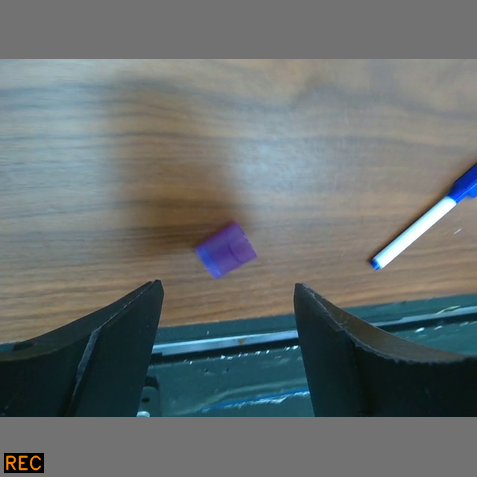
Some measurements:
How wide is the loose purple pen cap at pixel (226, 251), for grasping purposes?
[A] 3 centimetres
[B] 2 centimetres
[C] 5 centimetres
A
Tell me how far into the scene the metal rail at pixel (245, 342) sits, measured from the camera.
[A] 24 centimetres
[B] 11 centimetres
A
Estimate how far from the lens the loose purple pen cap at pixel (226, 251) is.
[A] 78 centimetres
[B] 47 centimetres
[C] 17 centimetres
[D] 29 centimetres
C
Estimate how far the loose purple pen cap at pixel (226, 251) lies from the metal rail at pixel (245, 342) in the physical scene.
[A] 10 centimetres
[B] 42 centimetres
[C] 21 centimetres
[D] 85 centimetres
A
